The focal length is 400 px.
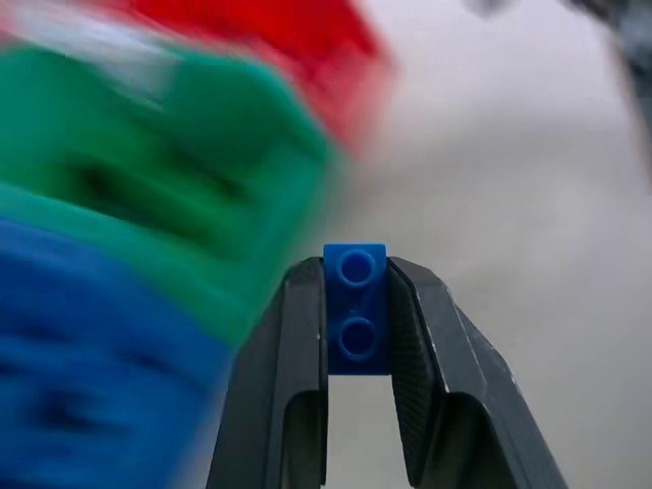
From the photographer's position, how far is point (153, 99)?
8.98 inches

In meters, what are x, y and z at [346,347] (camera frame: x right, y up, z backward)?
(0.004, -0.022, -0.087)

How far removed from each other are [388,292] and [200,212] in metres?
0.137

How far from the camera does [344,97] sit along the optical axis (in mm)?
261

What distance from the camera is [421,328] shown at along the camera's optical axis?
0.222 feet

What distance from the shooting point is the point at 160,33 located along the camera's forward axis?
218 mm

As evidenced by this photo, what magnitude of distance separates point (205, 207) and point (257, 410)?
6.26 inches

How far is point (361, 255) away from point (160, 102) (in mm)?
190

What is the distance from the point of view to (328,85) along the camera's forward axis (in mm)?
257

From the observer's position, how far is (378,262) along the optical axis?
0.092 m

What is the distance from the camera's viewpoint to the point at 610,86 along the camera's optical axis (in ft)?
1.019

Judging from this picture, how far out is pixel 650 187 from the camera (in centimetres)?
24.2

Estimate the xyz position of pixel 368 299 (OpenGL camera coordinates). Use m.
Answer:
(0.009, -0.012, -0.090)

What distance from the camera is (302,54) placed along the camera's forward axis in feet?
0.903

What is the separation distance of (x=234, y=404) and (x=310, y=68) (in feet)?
0.819

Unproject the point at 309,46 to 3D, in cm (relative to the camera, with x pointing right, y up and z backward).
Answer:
(-1.2, 14.2, -28.4)
